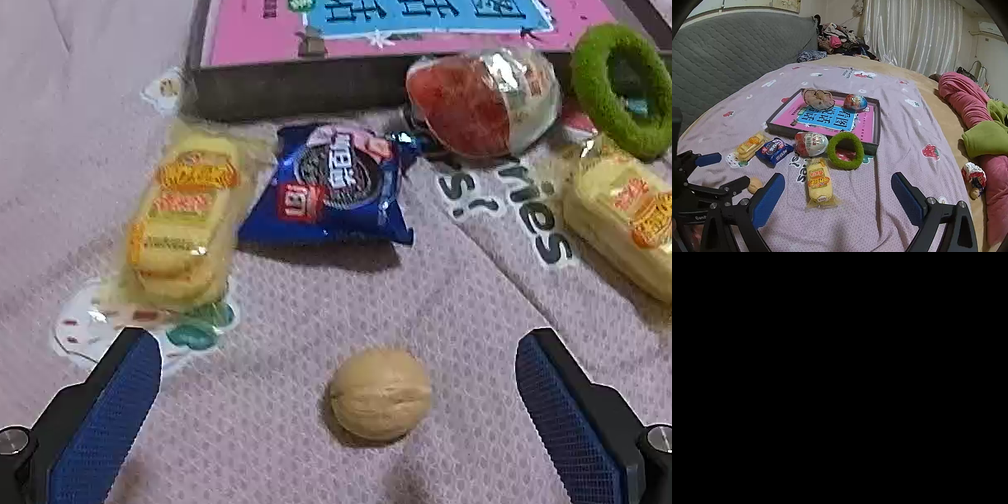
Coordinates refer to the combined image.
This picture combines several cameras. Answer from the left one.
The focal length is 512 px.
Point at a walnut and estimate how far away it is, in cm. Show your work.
Position in the image: (377, 406)
Edges: (325, 396), (432, 396)
Apparent span = 432 - 325 = 107 px
Actual span ≈ 3.6 cm
Distance from the camera = focal length * actual span / apparent span = 512 * 3.6 / 107 = 17.2 cm
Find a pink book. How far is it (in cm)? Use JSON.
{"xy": [418, 9], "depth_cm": 33.3}
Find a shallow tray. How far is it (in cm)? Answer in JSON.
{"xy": [269, 98], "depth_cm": 27.3}
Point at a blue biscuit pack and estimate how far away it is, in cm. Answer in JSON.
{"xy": [331, 194], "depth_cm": 21.5}
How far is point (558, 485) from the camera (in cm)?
14.5
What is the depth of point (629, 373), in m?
0.169
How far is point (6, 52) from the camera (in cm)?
31.5
